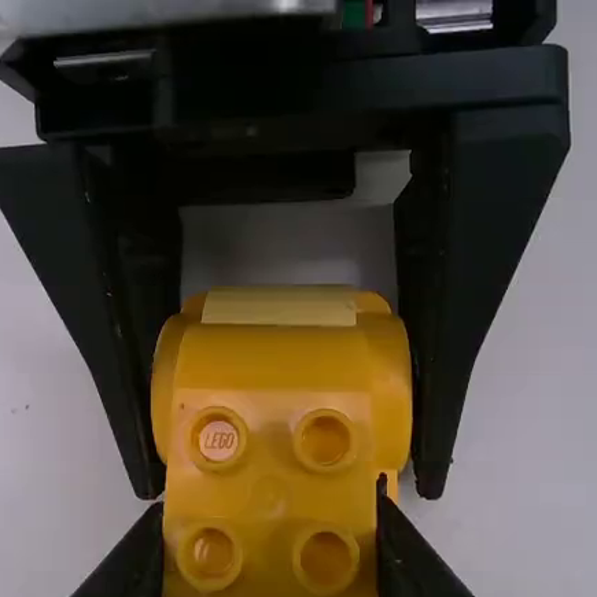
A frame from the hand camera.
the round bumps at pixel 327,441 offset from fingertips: right: 9 millimetres / up: 19 millimetres / forward: 0 millimetres
